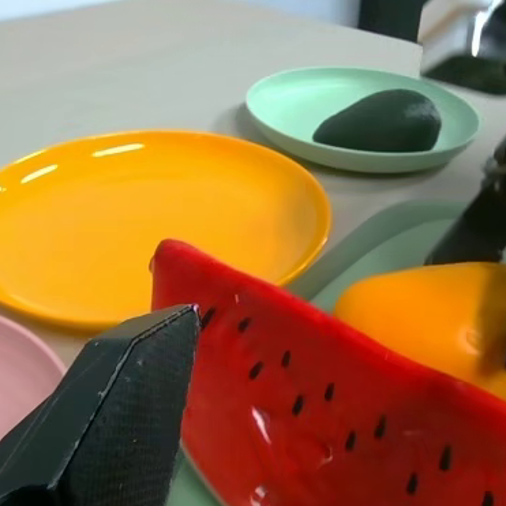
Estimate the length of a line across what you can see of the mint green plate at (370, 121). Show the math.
Real size ≈ 17.7 cm
Edges: (247, 105), (475, 135)
Apparent size = √((475 - 247)² + (135 - 105)²) = 230 px
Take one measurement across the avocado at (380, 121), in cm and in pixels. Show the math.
Real size ≈ 8.4 cm
Edges: (325, 121), (439, 121)
Apparent size = 439 - 325 = 114 px
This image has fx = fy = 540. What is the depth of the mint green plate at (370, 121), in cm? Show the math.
Depth = focal length × real size / apparent size = 540 × 17.7 / 230 = 41.6 cm
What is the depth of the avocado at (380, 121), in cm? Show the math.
Depth = focal length × real size / apparent size = 540 × 8.4 / 114 = 39.8 cm
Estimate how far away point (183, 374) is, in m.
0.094
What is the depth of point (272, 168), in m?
0.342
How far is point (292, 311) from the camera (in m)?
0.133
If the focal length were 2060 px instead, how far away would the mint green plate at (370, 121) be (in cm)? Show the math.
Depth = focal length × real size / apparent size = 2060 × 17.7 / 230 = 158.5 cm
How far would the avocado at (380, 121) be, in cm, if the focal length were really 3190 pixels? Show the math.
Depth = focal length × real size / apparent size = 3190 × 8.4 / 114 = 235.1 cm
